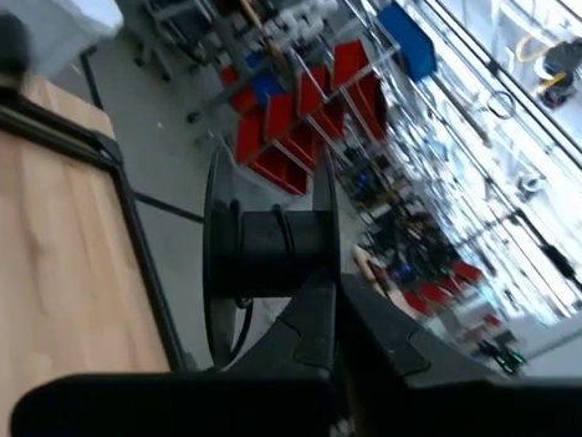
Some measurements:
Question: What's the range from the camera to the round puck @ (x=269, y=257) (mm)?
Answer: 122 mm.

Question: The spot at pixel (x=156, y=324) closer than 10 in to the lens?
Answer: Nope.

